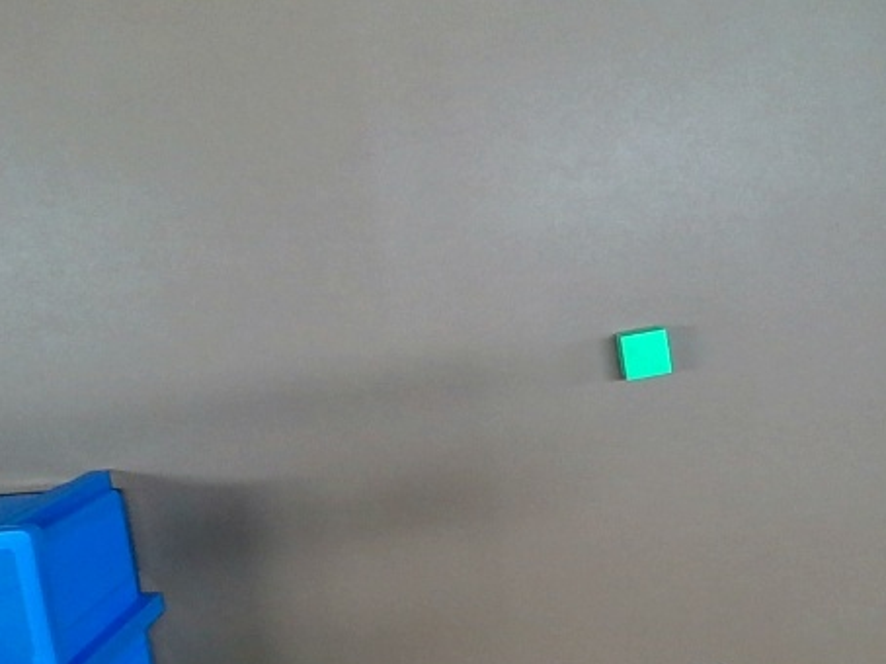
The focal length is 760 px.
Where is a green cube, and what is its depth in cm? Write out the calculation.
Location: (643, 346)
Edges: (619, 357), (669, 349)
Apparent size = √((669 - 619)² + (357 - 349)²) = 51 px
Real size ≈ 3.9 cm
Depth = focal length · real size / apparent size = 760 · 3.9 / 51 = 58.1 cm
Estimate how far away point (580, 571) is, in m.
0.659
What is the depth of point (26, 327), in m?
0.624
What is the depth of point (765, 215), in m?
0.593
